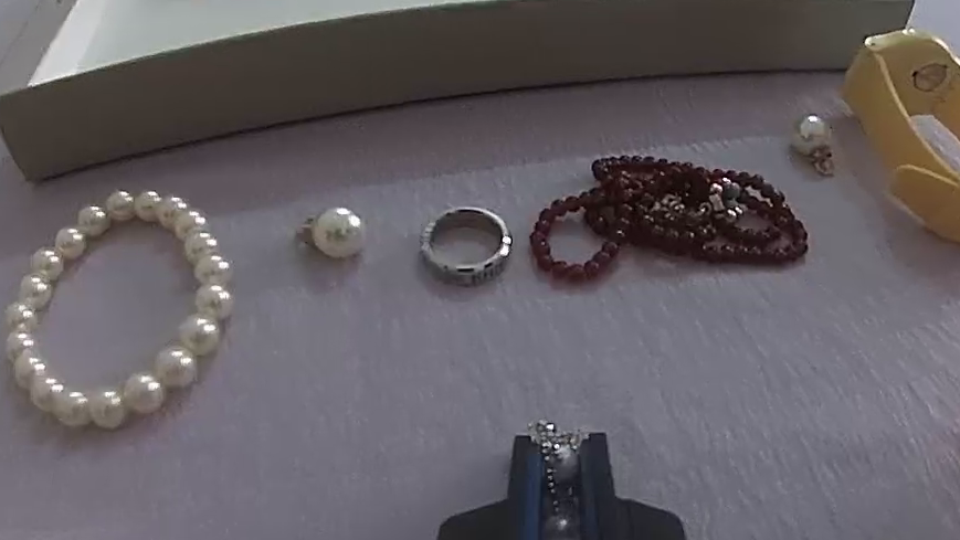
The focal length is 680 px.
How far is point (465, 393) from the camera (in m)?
0.142
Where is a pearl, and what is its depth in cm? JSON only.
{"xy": [197, 330], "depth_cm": 13.8}
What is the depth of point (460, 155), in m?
0.190
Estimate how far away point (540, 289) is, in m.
0.162
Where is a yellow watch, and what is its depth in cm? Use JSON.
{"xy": [903, 76], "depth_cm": 20.3}
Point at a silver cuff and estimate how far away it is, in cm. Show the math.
Pixel: (492, 265)
Opposite edges: (420, 246), (512, 246)
Size in pixels = 512 − 420 = 92 px
True size ≈ 2.3 cm
Distance = focal length × true size / size in pixels = 680 × 2.3 / 92 = 17.0 cm
